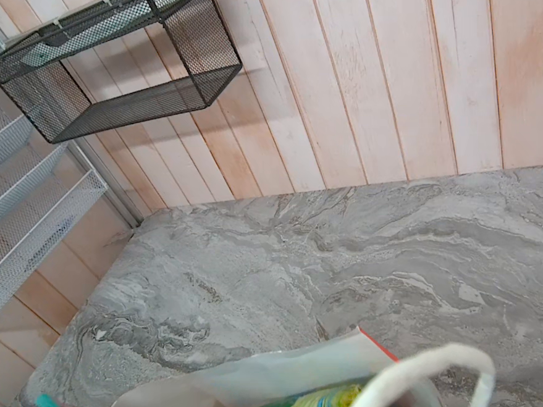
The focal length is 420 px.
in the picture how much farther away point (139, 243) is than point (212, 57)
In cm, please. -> 21.9 cm
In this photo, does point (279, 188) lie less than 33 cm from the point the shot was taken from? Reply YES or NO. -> NO
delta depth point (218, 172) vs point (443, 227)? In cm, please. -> 26.2 cm
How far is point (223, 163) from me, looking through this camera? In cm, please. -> 80.4 cm
